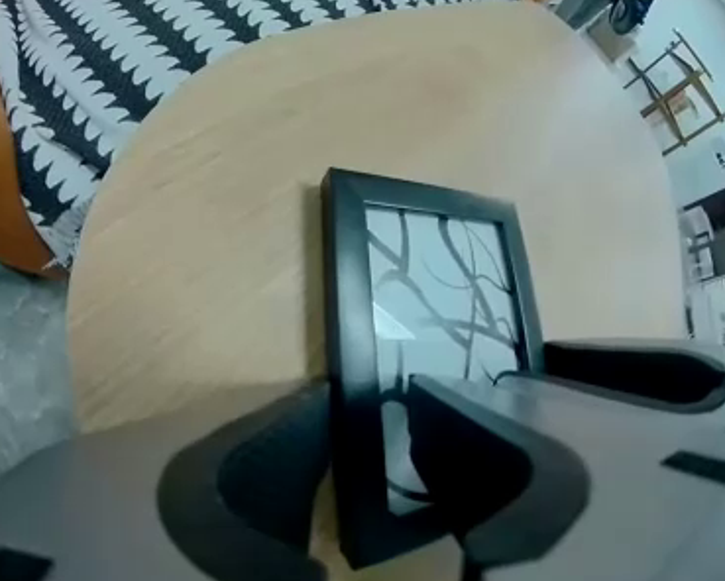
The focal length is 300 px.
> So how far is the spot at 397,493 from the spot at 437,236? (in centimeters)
10.8 cm
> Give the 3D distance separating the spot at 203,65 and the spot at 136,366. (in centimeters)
25.8 cm
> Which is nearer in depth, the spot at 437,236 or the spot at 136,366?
the spot at 136,366
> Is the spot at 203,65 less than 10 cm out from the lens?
no
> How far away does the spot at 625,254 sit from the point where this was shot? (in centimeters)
23.6 cm
